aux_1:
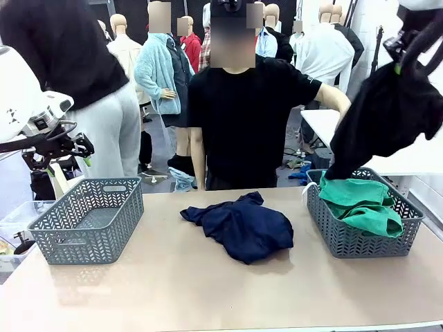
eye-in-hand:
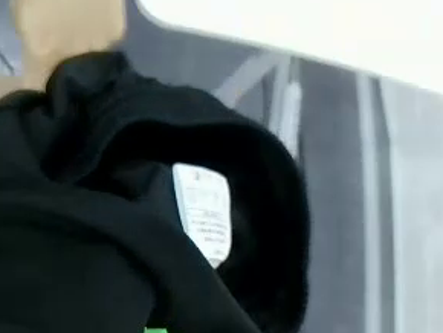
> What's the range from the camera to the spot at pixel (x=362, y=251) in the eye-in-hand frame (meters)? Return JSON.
{"answer_m": 1.79}
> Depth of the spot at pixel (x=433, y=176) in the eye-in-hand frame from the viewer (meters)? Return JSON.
{"answer_m": 1.63}
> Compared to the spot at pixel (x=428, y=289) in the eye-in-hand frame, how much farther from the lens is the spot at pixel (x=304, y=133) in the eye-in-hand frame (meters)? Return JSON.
{"answer_m": 0.25}
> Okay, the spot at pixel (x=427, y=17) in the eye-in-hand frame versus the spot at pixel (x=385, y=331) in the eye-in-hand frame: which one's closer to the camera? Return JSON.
{"answer": "spot at pixel (x=427, y=17) in the eye-in-hand frame"}
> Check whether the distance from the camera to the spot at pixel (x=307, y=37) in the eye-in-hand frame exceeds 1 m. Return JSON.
{"answer": false}
